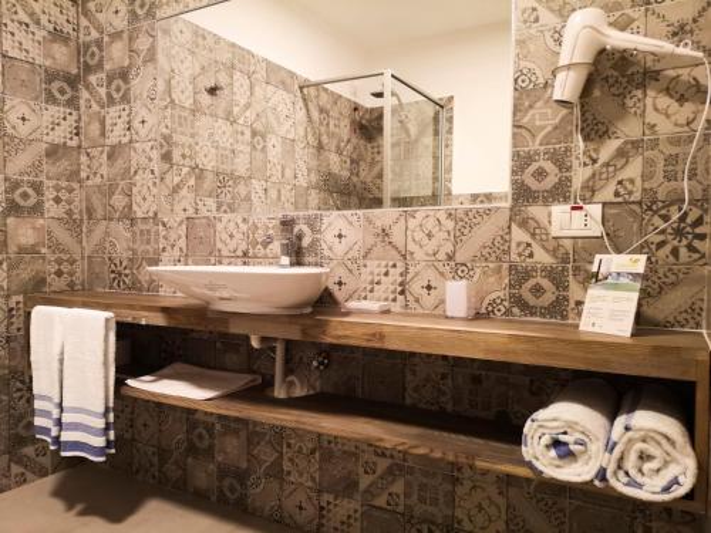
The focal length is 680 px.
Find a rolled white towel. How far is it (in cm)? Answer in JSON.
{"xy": [650, 448], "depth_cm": 124.1}
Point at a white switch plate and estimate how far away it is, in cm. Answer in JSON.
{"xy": [576, 221], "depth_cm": 155.9}
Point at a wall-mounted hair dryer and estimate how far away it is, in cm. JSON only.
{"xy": [595, 41], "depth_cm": 148.6}
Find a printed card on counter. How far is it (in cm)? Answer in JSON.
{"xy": [613, 294], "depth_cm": 140.9}
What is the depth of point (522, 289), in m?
1.631
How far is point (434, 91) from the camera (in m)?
1.827
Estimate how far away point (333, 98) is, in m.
2.011
